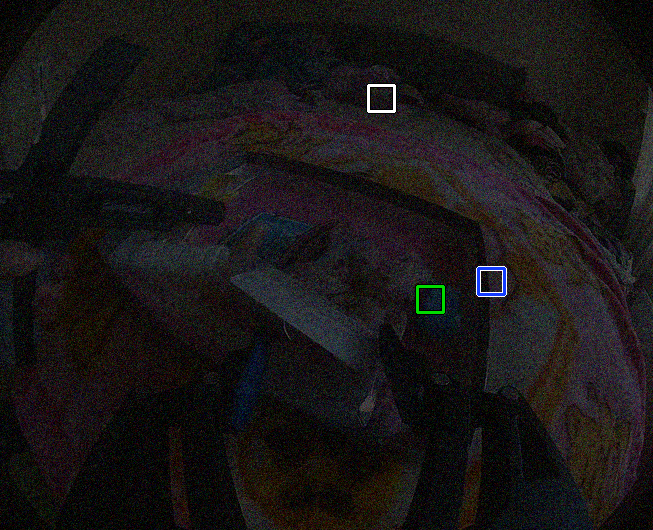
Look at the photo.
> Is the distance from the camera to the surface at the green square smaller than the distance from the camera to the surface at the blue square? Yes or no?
Yes
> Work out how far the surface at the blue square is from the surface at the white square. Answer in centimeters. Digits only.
99.5
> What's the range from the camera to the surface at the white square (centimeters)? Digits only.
87.9
